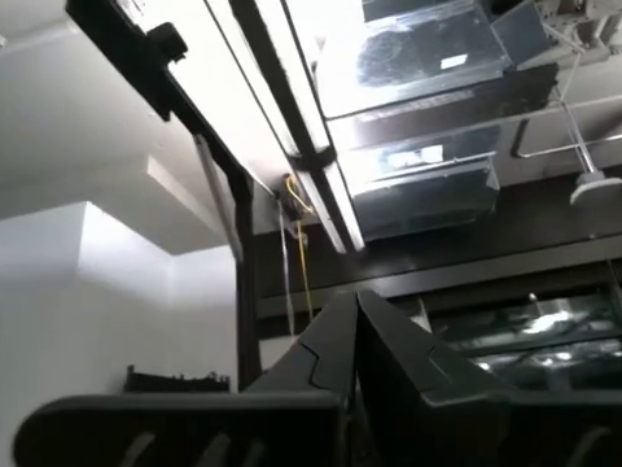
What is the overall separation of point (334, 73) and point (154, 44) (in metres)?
1.514

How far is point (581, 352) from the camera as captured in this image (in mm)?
3713

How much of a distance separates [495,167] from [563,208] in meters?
0.839

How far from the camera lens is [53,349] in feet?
9.687

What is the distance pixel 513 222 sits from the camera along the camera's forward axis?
13.331 ft

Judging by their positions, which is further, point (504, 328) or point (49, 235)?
point (504, 328)

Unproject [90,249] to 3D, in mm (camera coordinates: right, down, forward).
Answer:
(-1789, 131, 3434)

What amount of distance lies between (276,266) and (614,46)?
338.1 cm

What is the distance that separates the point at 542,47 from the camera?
2016 millimetres

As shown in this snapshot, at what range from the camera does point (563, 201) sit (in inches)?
159.05

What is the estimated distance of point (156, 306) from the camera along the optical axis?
3954mm

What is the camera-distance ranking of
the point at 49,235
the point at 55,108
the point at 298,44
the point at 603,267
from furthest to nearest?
the point at 603,267, the point at 49,235, the point at 55,108, the point at 298,44

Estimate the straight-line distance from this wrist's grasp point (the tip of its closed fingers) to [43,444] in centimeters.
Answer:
8.1

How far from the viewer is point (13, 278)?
3.294 meters

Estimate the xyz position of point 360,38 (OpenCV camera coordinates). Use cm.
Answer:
(22.7, -88.3, 189.6)

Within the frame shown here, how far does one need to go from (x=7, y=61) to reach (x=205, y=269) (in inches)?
100.47

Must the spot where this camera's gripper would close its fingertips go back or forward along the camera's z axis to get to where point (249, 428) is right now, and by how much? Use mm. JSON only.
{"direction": "back", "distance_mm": 74}

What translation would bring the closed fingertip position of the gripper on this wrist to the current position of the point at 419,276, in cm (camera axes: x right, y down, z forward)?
(104.0, 40.3, 396.2)

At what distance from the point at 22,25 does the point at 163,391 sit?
2.656m

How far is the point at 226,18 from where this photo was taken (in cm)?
124.8

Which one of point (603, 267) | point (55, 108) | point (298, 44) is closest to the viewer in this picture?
point (298, 44)

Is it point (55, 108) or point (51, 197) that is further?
point (51, 197)

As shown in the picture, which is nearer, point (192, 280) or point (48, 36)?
point (48, 36)

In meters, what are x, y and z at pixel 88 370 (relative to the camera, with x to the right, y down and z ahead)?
(-1.620, 0.997, 3.082)

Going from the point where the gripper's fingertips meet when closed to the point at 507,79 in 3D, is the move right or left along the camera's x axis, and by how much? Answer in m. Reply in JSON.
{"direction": "right", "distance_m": 1.031}

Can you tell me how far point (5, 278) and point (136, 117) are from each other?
5.638ft

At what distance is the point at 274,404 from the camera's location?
3.5cm
